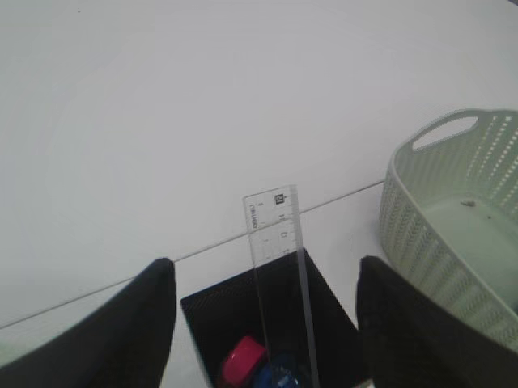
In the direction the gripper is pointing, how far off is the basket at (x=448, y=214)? approximately 22.9 cm
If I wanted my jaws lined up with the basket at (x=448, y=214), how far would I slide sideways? right by 16.8 cm
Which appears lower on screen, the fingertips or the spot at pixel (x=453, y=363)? the spot at pixel (x=453, y=363)
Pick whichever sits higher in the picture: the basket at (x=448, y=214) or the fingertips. the basket at (x=448, y=214)
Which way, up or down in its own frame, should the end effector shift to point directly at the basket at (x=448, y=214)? down
